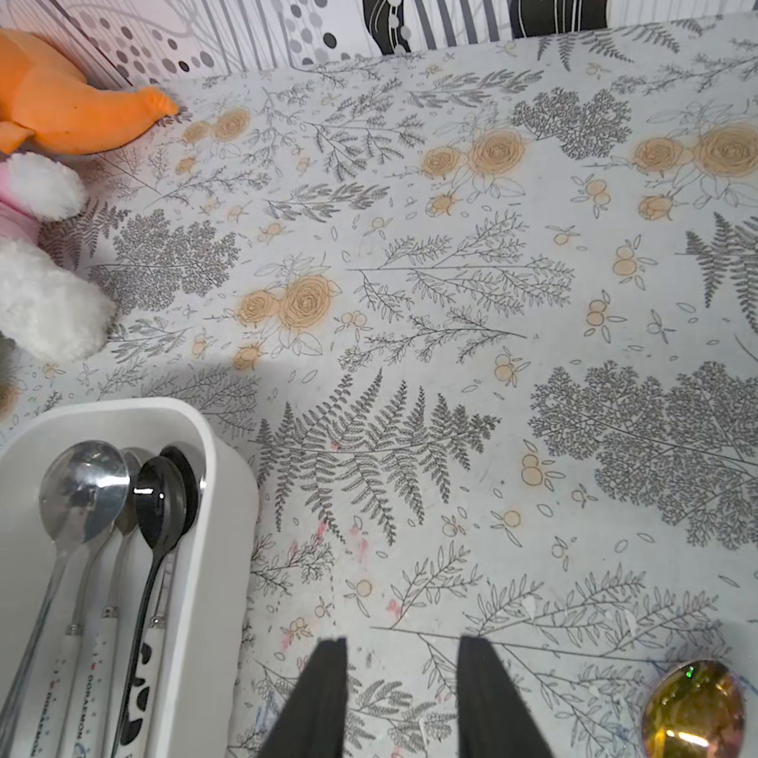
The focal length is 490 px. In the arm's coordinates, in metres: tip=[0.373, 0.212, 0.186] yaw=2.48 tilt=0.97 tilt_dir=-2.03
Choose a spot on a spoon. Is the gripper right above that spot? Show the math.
Spoon: pixel (693, 715)
Where the gripper would land: (500, 660)
Error right in the picture ~ 0.077 m
Error up in the picture ~ -0.017 m
Picture right, in the arm's axes = (cos(yaw), sin(yaw)) = (cos(2.48), sin(2.48)) = (-0.789, 0.614)
Picture up, in the arm's axes = (-sin(yaw), cos(yaw)) = (-0.614, -0.789)
Move = error right * picture right + error up * picture up = 0.077 * (-0.789, 0.614) + (-0.017) * (-0.614, -0.789) = (-0.050, 0.061) m
Target = tip + move = (0.373, 0.212) + (-0.050, 0.061) = (0.323, 0.273) m
Distance to move = sqrt((-0.050)**2 + 0.061**2) = 0.079 m
Lined up (within 0.02 m)? 0.079 >= 0.02, so no
